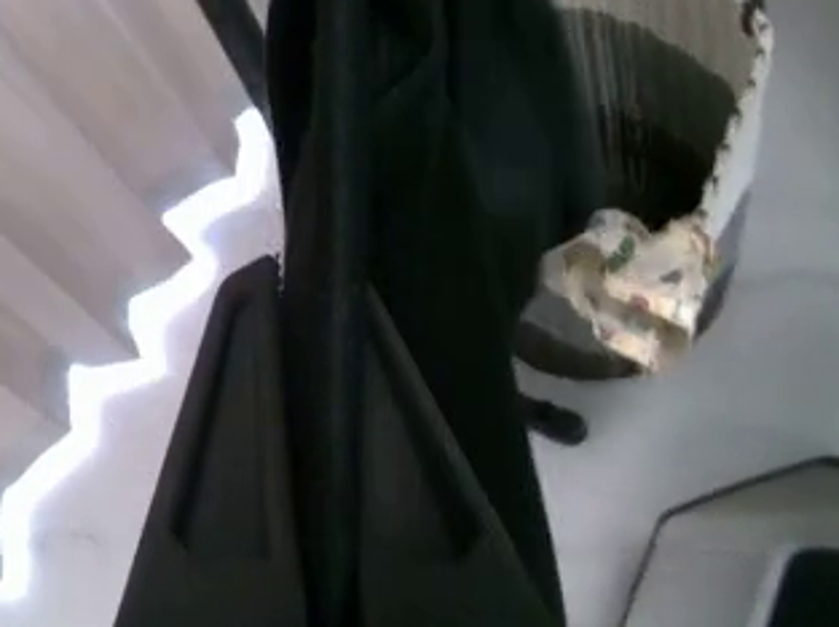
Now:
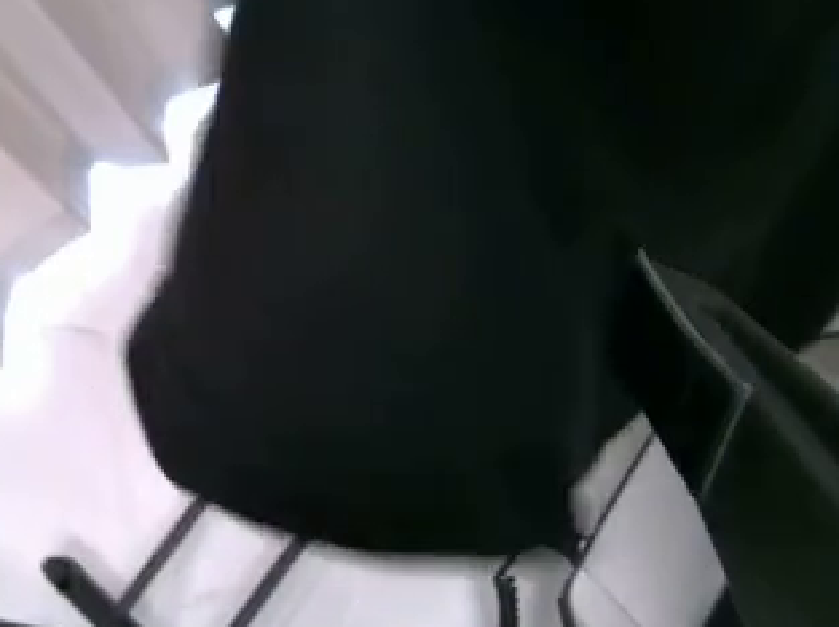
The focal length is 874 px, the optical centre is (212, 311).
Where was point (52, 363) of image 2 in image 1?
[50, 572]
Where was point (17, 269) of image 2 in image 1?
[3, 480]
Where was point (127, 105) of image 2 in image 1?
[93, 312]
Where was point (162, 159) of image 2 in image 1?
[131, 353]
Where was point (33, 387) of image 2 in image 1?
[33, 599]
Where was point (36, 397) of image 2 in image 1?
[36, 610]
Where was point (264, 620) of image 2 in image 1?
out of view
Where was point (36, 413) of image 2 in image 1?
out of view
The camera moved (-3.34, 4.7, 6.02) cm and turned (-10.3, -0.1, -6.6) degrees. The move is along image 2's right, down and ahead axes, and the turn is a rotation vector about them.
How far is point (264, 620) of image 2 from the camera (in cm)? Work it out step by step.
Match in image 1: out of view, so can't triangulate
Estimated depth ≈ 103.4 cm
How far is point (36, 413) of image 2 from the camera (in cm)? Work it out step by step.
Match in image 1: out of view, so can't triangulate
Estimated depth ≈ 128.6 cm
